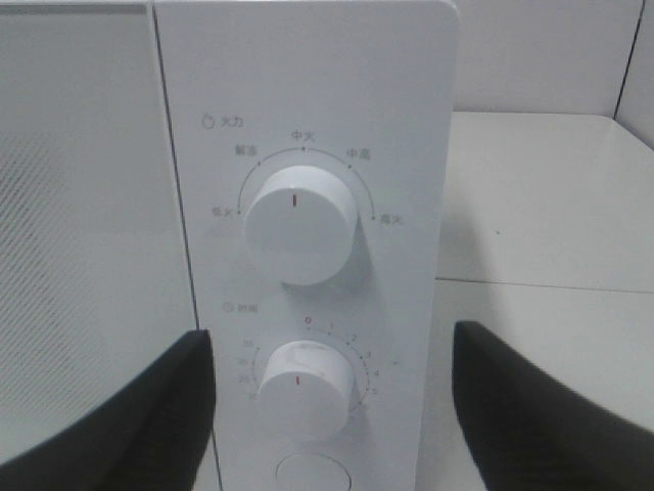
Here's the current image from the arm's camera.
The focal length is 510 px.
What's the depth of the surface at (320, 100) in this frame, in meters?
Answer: Roughly 0.164 m
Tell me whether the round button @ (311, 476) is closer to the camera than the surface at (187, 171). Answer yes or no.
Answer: No
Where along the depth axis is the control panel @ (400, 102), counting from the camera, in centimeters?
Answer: Roughly 16.1 cm
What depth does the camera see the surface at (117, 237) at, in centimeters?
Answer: Roughly 19.8 cm
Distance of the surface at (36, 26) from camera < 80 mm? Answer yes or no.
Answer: No
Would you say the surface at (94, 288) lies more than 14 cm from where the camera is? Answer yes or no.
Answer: Yes
